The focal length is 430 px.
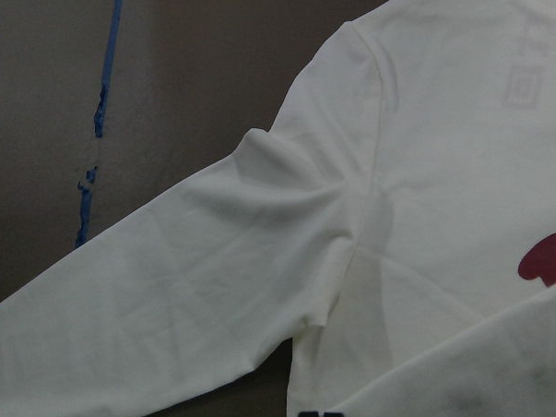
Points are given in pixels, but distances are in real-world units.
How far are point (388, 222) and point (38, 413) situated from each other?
27.7cm

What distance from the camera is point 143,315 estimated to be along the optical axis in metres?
0.301

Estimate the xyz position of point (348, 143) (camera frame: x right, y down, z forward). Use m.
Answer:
(0.047, -0.044, 0.288)

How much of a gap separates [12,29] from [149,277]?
0.348 metres

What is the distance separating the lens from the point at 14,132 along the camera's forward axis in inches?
16.08

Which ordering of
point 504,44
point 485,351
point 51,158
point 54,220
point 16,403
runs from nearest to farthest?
point 485,351
point 504,44
point 16,403
point 54,220
point 51,158

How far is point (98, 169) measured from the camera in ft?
1.177

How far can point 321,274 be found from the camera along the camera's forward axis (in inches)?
10.26

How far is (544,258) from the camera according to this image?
0.745 feet

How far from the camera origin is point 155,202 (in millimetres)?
329

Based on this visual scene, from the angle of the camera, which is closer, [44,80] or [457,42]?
[457,42]

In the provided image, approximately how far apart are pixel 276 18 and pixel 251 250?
0.627ft

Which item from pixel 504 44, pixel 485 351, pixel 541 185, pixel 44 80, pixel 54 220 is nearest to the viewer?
pixel 485 351

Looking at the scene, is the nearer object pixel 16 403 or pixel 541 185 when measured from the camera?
pixel 541 185

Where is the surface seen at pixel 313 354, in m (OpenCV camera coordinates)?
(0.021, 0.087, 0.253)

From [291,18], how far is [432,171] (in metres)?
0.172

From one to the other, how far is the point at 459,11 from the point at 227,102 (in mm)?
179

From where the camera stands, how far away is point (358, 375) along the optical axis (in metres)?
0.241

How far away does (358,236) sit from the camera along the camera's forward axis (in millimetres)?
265

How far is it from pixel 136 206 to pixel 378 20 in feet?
0.754

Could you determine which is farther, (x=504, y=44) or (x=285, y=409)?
(x=504, y=44)

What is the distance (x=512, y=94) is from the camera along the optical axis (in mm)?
261

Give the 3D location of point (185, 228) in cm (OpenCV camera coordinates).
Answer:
(-6.7, 1.4, 31.1)
